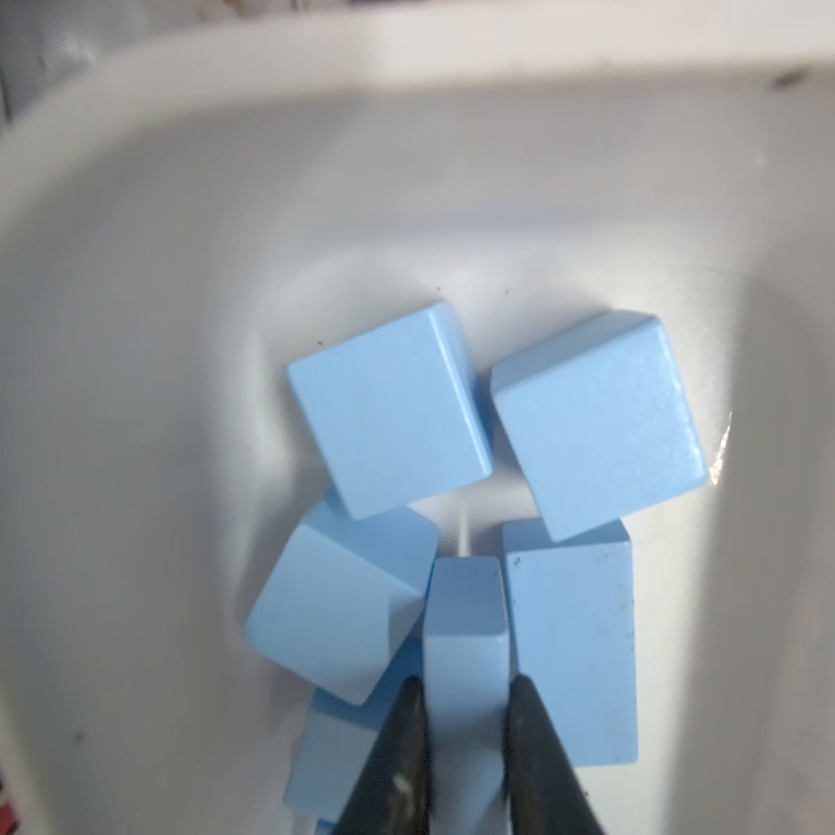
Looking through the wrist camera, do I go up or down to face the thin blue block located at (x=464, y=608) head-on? up
